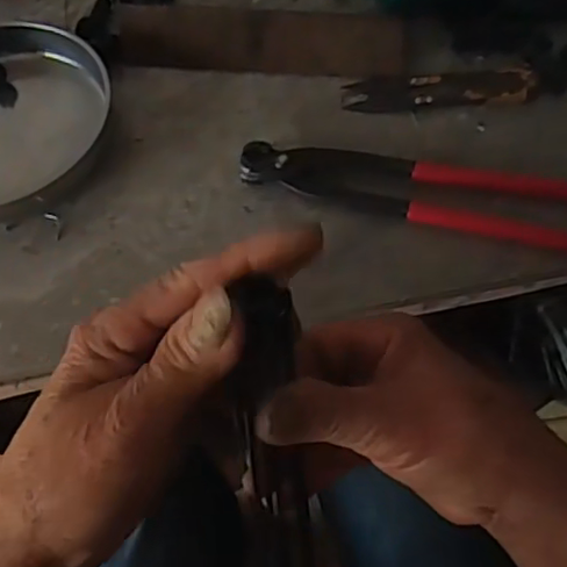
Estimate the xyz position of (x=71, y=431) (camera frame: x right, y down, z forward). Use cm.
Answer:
(-6.8, 4.8, 22.3)

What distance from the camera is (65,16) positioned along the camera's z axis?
1.635 ft

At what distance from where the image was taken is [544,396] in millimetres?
1202

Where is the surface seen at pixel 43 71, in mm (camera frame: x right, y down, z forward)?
(-164, -144, 478)

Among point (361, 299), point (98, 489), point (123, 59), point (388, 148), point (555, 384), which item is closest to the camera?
point (98, 489)

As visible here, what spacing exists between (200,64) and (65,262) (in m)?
0.166

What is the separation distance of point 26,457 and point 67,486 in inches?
0.75

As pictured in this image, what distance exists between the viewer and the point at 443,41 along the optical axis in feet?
1.540

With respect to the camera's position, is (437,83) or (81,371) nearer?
(81,371)

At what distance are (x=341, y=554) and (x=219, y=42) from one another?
1.212 feet

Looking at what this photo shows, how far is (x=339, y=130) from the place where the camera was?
1.437ft

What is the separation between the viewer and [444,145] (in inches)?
16.99

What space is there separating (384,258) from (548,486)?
16.8 cm

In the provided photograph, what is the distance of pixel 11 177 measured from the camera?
0.430 m

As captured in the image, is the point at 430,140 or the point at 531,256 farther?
the point at 430,140

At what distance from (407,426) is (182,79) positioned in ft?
0.999

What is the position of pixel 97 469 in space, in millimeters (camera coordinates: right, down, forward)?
(-59, 59, 219)

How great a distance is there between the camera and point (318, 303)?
15.03 inches

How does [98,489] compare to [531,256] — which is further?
[531,256]

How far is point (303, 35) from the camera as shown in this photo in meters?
0.455

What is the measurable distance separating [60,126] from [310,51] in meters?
0.168

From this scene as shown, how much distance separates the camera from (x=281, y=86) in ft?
1.511

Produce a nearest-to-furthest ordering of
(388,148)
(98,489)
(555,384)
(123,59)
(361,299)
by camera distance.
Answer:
(98,489), (361,299), (388,148), (123,59), (555,384)
